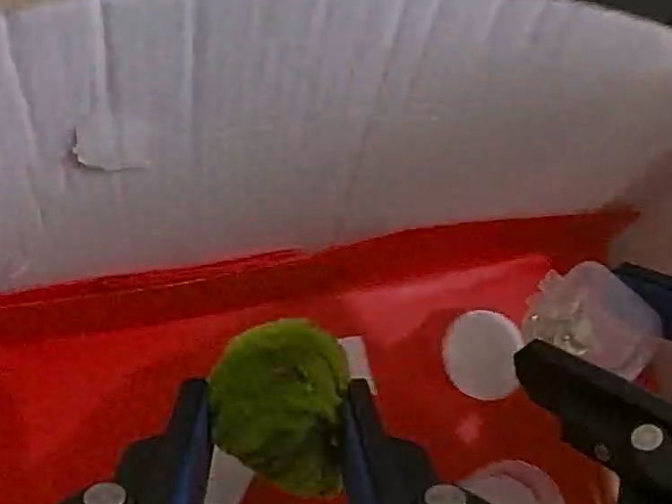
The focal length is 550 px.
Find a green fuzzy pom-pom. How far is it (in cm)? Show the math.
Location: (280, 380)
Endpoints: (278, 320), (278, 486)
Span in the image = 486 - 320 = 166 px
Actual span: about 3.5 cm
Depth = focal length * actual span / span in the image = 550 * 3.5 / 166 = 11.6 cm
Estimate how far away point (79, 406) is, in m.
0.148
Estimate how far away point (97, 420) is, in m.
0.147
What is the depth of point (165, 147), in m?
0.106
